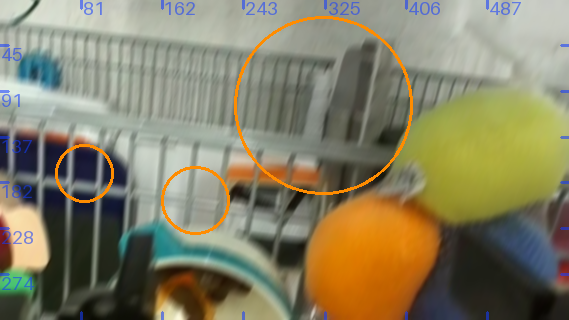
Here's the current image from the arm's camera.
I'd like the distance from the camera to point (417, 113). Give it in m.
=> The depth is 0.99 m.
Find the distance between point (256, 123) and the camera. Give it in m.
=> 1.02 m.
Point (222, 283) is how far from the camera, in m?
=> I'd say 0.33 m.
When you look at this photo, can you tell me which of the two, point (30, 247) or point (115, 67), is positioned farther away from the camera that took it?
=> Point (115, 67).
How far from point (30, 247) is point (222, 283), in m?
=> approx 0.12 m
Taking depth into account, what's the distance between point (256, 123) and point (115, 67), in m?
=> Somewhere around 0.28 m.
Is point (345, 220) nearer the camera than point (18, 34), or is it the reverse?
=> That's point (345, 220).
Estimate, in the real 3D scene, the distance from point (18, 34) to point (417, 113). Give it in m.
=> About 0.76 m, straight-line.
